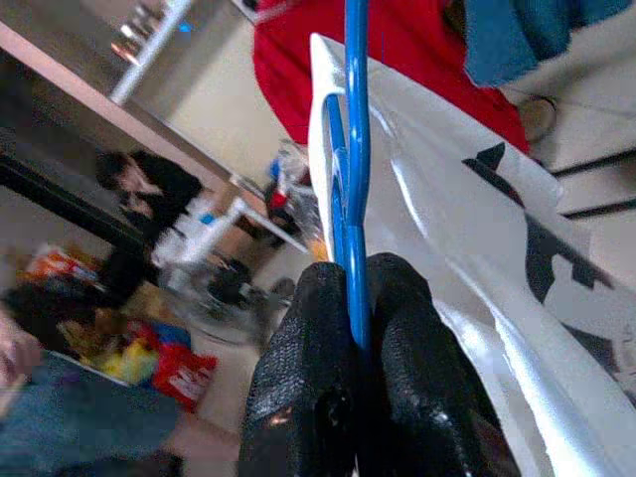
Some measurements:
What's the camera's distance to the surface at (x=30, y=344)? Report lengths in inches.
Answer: Approximately 32.4in.
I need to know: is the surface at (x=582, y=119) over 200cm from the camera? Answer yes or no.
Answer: no
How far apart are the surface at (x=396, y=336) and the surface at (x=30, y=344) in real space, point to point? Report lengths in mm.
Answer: Roughly 996mm.
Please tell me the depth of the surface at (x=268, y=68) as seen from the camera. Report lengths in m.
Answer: I'd estimate 0.783m.
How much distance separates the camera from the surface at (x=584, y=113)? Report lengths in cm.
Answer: 96.7cm from the camera.
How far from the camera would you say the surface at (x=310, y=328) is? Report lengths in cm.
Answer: Roughly 6.5cm.
